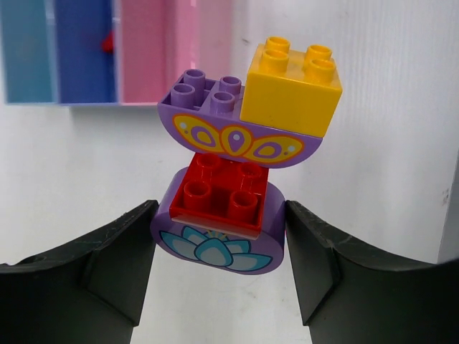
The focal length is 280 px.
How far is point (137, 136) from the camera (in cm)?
32.3
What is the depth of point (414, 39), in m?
0.217
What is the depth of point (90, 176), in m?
0.359
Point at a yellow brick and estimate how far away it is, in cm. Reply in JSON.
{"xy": [292, 93], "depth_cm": 9.2}
